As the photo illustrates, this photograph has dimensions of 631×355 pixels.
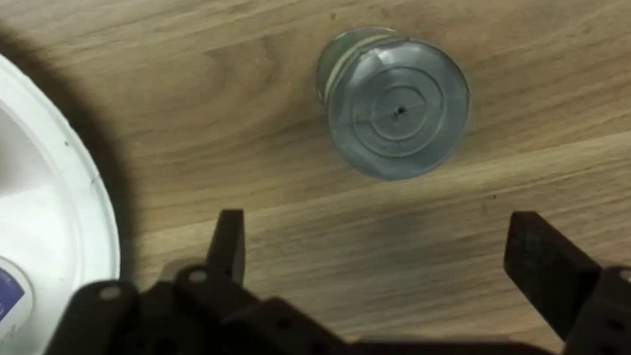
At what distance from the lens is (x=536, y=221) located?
15.1 cm

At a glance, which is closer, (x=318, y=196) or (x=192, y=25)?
(x=192, y=25)

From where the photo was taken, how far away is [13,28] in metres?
0.199

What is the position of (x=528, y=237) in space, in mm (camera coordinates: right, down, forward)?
(63, 18, 150)

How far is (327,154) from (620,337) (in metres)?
0.148

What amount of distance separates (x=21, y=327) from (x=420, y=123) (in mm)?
227

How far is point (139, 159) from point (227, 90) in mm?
53

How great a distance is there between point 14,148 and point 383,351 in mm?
196

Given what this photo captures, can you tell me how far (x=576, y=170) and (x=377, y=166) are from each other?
12.4 cm

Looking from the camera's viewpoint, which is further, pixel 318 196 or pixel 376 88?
pixel 318 196

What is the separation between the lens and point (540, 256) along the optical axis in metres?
0.145

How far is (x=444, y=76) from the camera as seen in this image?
152 mm

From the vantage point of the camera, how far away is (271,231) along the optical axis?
0.785 feet

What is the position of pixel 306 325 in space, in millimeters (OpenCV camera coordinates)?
(-2, 27, 92)

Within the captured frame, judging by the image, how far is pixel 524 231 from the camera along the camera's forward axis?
0.153m

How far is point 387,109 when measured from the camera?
0.154 meters

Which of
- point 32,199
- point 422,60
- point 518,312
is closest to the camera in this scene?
point 422,60

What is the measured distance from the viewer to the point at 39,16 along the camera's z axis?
7.80 inches

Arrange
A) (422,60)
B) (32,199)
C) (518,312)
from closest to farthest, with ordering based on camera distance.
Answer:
(422,60) → (32,199) → (518,312)

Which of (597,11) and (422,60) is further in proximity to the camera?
(597,11)

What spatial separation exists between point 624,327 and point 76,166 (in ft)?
0.628

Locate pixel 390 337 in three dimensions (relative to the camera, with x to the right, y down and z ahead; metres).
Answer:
(0.039, 0.084, 0.265)

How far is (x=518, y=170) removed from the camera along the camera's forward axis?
234mm
